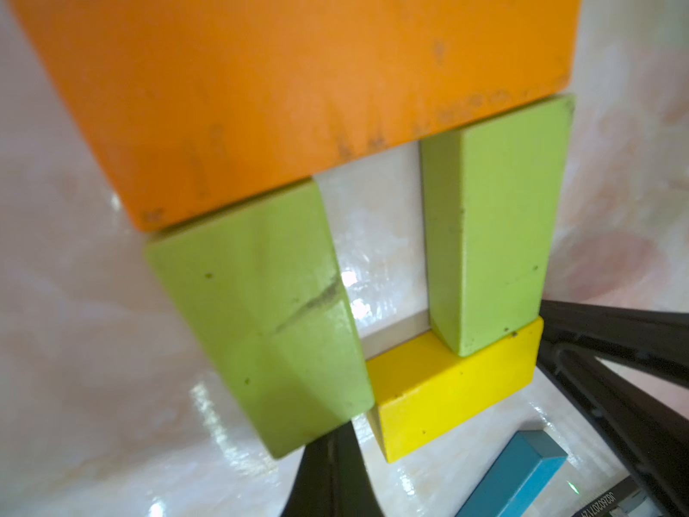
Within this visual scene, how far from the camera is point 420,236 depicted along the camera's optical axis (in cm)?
8.0

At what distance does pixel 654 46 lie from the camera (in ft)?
0.28

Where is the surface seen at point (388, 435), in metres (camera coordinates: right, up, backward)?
(0.013, -0.049, -0.087)

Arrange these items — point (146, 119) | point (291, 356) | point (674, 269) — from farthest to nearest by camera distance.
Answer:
point (674, 269) → point (291, 356) → point (146, 119)

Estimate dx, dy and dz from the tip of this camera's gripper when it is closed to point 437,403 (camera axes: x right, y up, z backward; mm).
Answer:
(32, 8, 7)

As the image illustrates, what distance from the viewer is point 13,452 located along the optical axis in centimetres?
6.1

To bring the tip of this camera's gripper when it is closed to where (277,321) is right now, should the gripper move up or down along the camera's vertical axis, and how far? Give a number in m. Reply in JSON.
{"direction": "up", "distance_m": 0.038}

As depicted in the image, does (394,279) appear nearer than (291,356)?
No

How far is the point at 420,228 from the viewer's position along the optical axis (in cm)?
7.9

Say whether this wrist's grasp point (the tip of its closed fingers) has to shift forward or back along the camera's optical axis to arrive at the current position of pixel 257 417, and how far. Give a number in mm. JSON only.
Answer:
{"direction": "back", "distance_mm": 31}

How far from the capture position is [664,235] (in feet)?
0.43

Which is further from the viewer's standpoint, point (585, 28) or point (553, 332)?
point (553, 332)

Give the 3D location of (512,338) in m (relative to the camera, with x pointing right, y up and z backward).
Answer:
(0.051, -0.023, -0.090)

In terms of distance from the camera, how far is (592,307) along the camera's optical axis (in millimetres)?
88

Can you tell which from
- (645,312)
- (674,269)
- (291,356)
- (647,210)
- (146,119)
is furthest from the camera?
(674,269)

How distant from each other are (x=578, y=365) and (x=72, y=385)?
0.13 metres

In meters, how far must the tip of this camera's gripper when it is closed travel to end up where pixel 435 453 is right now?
0.07

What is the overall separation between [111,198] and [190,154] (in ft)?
0.07

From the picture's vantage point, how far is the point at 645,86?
0.09 meters

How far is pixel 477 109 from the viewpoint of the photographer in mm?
54

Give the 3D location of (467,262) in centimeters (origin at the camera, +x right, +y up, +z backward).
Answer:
(2.9, -0.1, -7.0)

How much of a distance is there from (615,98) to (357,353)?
0.334 feet

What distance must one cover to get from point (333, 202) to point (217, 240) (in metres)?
0.03

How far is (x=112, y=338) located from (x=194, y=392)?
24 mm

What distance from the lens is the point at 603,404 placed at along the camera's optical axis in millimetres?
81

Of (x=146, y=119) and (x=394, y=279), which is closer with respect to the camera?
(x=146, y=119)
